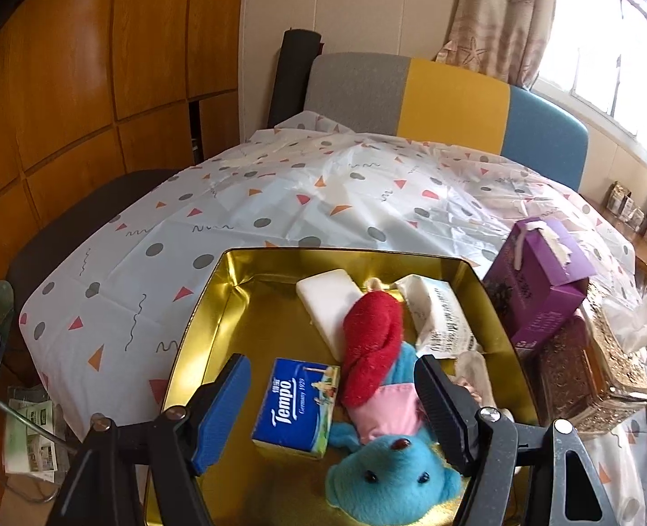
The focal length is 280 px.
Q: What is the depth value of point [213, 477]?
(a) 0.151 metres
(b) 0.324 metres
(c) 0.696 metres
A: (a) 0.151 metres
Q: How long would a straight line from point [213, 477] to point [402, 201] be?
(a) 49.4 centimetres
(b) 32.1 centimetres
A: (a) 49.4 centimetres
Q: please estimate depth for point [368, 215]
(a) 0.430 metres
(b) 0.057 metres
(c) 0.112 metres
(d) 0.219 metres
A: (a) 0.430 metres
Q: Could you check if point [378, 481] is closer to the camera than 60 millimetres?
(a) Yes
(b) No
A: (b) No
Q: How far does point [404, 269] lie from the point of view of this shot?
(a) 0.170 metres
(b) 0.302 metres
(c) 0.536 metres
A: (b) 0.302 metres
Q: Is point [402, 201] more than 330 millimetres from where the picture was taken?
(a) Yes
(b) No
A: (a) Yes
